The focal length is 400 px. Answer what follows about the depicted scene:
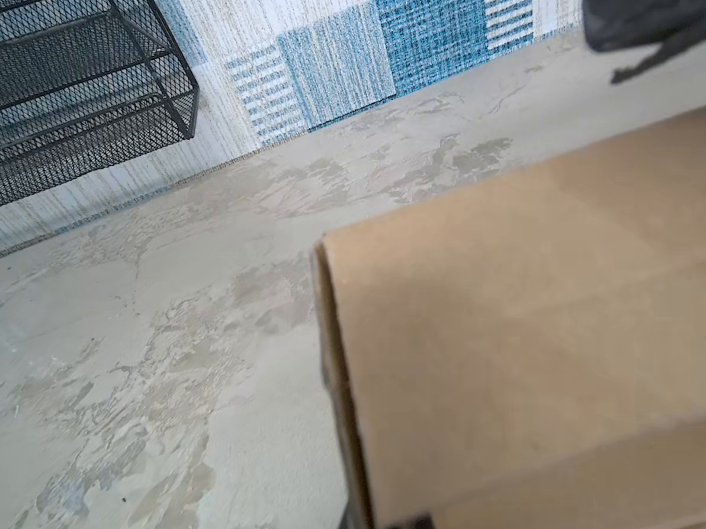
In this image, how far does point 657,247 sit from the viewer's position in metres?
0.058

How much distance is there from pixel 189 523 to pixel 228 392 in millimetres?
70

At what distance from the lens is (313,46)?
488 mm

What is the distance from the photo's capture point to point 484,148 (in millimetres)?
370

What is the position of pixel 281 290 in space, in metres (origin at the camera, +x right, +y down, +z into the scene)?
(-0.054, 0.019, 0.316)

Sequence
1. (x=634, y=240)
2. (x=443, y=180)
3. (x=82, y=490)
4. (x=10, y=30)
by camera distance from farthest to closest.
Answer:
1. (x=10, y=30)
2. (x=443, y=180)
3. (x=82, y=490)
4. (x=634, y=240)

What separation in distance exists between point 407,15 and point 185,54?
10.43 inches

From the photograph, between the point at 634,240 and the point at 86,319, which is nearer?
the point at 634,240

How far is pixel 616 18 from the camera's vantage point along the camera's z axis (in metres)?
0.067

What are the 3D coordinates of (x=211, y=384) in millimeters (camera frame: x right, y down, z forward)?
(-92, 74, 272)

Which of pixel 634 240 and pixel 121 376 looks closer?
pixel 634 240

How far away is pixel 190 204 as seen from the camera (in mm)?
470

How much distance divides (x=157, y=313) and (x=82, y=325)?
78 mm

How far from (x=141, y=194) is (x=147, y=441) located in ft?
1.210

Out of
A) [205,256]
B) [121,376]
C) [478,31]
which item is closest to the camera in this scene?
[121,376]

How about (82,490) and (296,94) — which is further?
(296,94)

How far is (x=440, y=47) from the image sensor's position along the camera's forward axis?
51.5 cm

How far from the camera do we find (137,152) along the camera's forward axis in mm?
392

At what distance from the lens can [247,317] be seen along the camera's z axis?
0.307 meters

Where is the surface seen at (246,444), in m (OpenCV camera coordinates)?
(-0.059, 0.095, 0.232)

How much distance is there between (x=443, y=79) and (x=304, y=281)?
37.3 cm

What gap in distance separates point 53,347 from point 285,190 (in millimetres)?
236

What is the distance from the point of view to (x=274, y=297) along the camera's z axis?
31.3 centimetres
